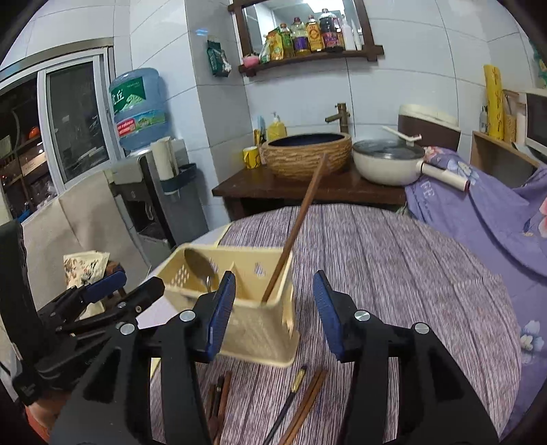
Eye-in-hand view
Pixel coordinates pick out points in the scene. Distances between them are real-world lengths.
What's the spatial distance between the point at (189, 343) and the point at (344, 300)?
7 centimeters
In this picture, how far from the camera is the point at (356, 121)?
94 centimeters
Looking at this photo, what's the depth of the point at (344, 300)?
9 centimeters
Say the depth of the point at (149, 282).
15 centimeters
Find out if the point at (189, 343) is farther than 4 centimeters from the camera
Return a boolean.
true
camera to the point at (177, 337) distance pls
6 centimeters
